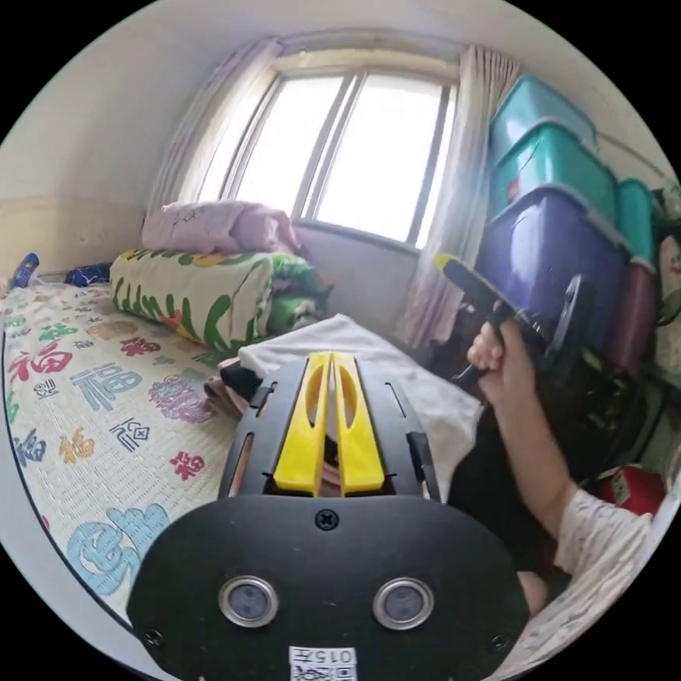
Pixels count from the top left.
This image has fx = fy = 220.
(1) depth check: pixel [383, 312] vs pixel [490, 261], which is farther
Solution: Pixel [383, 312]
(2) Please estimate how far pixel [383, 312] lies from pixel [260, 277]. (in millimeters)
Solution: About 830 millimeters
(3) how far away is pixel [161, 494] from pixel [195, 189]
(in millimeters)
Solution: About 2135 millimeters
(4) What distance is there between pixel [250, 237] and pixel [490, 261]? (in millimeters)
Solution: About 1087 millimeters
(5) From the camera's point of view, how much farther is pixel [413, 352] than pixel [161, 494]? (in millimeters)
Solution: About 917 millimeters
